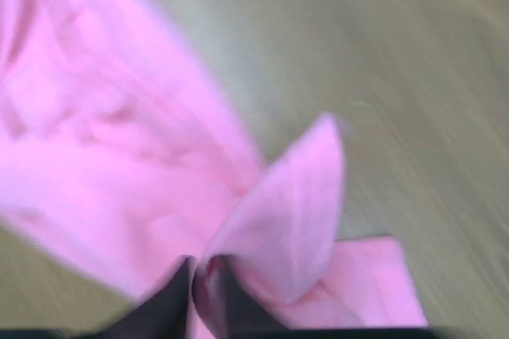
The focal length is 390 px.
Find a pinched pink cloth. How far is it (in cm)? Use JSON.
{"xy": [65, 115], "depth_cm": 28.1}
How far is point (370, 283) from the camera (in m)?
0.26
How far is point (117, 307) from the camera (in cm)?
28.9
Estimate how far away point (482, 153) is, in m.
0.26
